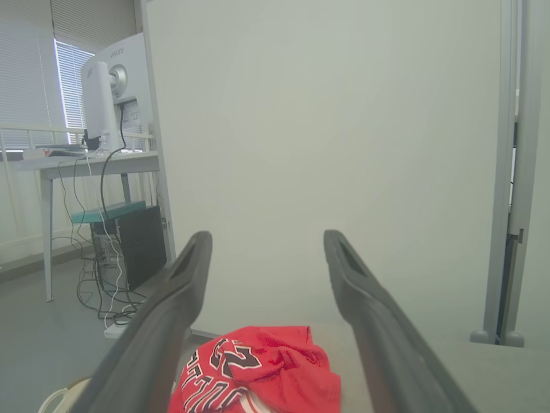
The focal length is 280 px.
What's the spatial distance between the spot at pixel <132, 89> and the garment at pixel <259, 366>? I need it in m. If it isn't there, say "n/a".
approx. 1.045 meters

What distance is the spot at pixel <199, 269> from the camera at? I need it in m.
approx. 0.089 meters

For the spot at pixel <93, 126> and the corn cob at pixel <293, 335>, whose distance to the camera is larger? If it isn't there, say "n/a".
n/a

